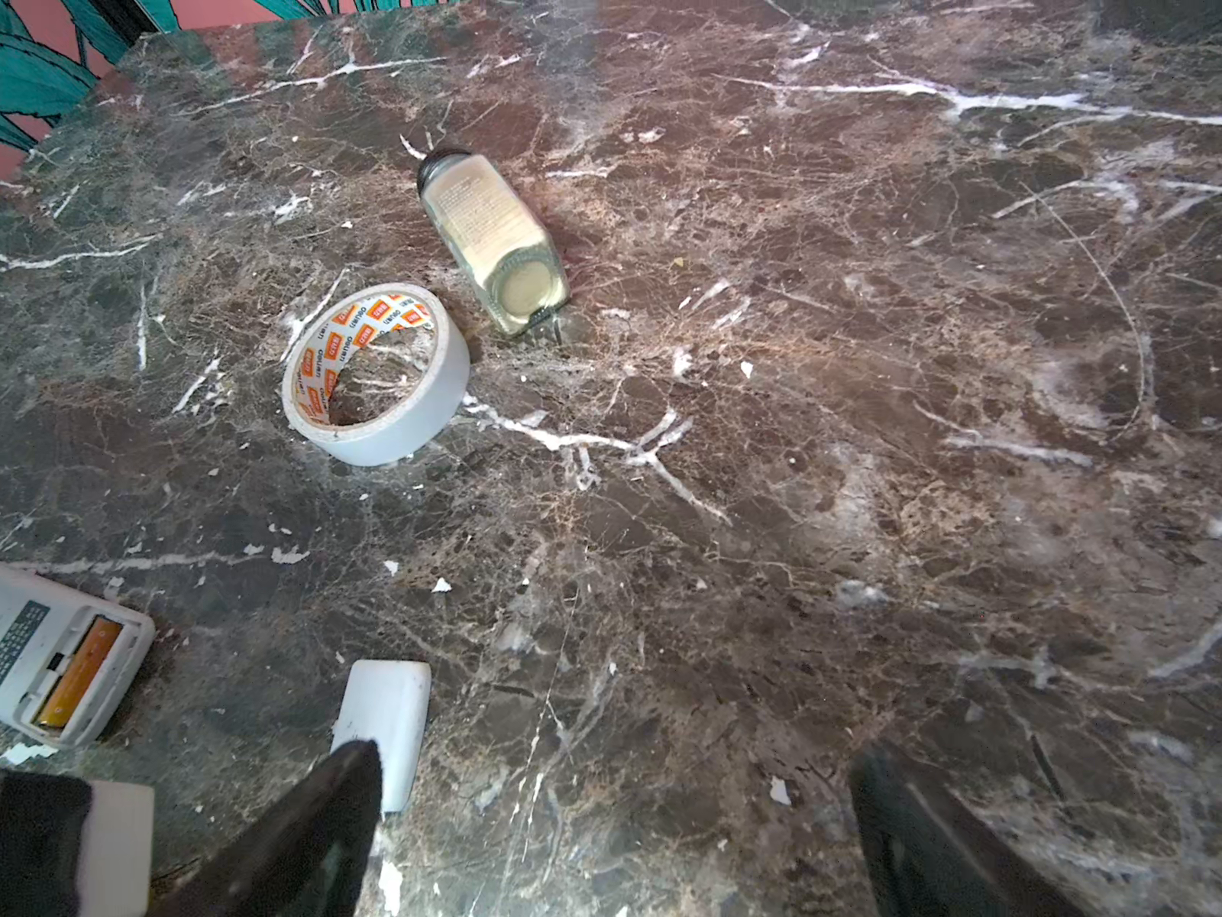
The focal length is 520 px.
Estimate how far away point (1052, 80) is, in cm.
26.8
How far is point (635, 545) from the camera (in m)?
0.212
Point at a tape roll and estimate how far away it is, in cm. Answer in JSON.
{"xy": [373, 374], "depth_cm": 28.4}
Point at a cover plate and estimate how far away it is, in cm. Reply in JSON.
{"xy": [385, 714], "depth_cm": 19.9}
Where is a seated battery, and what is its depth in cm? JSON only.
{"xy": [80, 665], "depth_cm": 22.9}
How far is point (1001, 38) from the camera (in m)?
0.289
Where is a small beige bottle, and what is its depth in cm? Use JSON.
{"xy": [493, 230], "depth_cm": 24.5}
